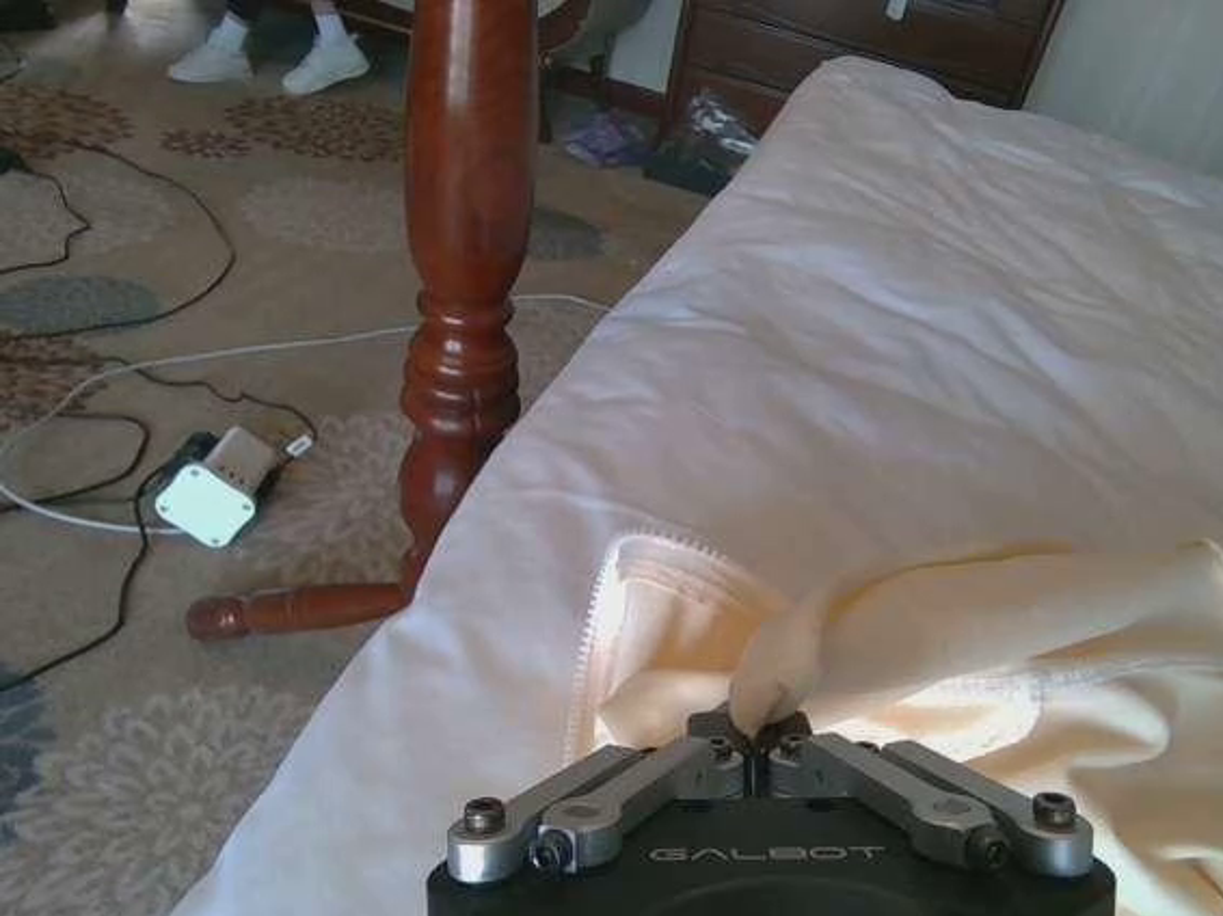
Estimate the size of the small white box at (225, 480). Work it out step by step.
Actual size ≈ 16.3 cm
Edge pixels: (185, 530), (258, 441)
Size in pixels = sqrt((258 - 185)^2 + (530 - 441)^2) = 115 px
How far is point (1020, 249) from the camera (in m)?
0.831
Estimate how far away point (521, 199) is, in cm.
64.7
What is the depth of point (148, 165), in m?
2.008
